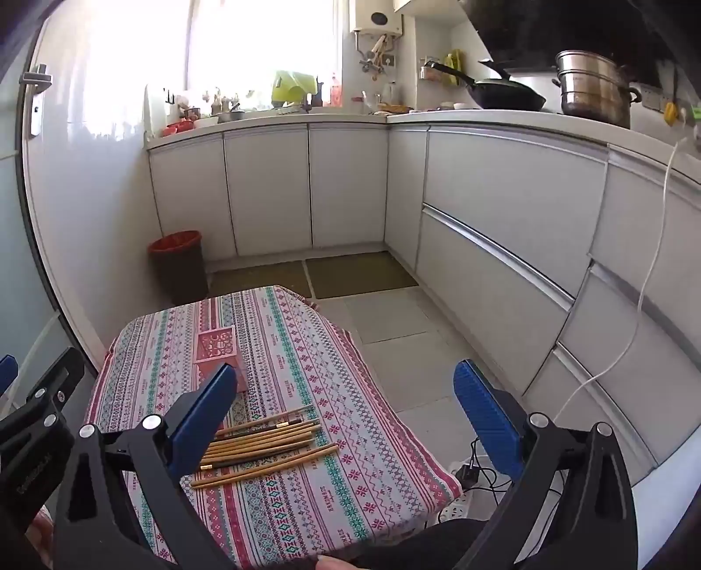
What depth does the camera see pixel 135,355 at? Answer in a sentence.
Pixel 135,355 sits 49.0 cm from the camera.
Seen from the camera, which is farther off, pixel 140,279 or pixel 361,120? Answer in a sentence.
For pixel 140,279 versus pixel 361,120, the deeper object is pixel 361,120.
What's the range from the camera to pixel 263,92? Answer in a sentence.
The image puts pixel 263,92 at a depth of 137.6 cm.
